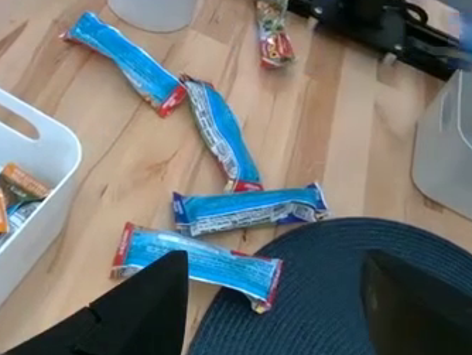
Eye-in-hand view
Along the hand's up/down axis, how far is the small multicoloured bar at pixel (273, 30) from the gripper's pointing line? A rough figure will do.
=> 5 cm up
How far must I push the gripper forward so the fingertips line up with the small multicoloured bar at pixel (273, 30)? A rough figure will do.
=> 44 cm
